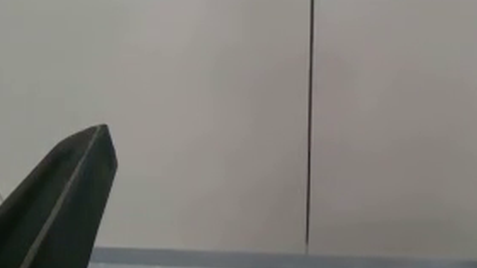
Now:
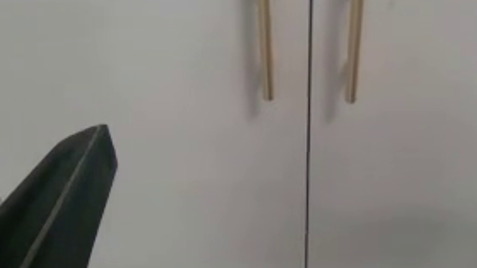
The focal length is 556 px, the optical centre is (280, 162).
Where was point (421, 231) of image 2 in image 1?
[443, 134]
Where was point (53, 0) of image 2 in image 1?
out of view
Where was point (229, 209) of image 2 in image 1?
[216, 104]
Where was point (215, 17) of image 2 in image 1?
out of view
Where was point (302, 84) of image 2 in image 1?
out of view
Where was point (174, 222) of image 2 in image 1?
[152, 124]
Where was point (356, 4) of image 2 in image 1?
out of view
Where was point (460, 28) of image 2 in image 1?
out of view
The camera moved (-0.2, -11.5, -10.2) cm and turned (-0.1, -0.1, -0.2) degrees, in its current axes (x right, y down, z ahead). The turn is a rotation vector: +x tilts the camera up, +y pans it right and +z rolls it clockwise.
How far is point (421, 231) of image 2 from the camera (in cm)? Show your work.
Same point in image 1: (443, 134)
Lens distortion: small
With the camera's turn undone = (443, 134) rotated by (0.1, 0.1, 0.2) degrees = (444, 134)
Parallax in y = 134 - 231 = -97 px
Pixels from centre = 134 - 162 = -28 px
Depth = (focal length × move down - pixels from centre × move ahead) / parallax = (556 × (-11.5) - (-28) × (-10.2)) / (-97) = (-6394 - 285.6) / (-97) = -6679.6 / (-97) = 68.9 cm
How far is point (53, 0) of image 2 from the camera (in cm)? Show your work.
Same point in image 1: out of view, so can't triangulate
Estimated depth ≈ 47.4 cm
